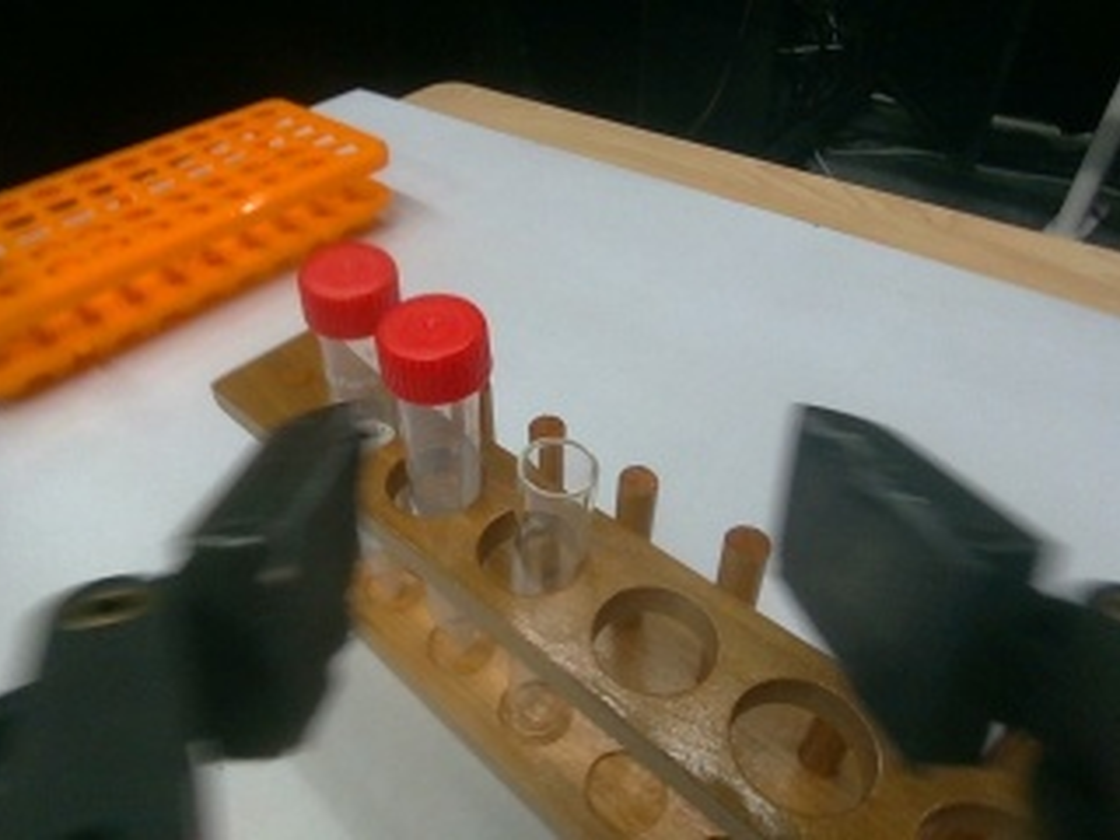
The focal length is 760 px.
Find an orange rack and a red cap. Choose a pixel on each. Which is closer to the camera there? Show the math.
Orange rack: at (103, 250), depth: about 35.6 cm
Red cap: at (432, 327), depth: about 13.7 cm
Comparison: 13.7 < 35.6
Closer: red cap
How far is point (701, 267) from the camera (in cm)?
38.4
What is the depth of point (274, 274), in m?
0.413
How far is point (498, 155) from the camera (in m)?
0.503
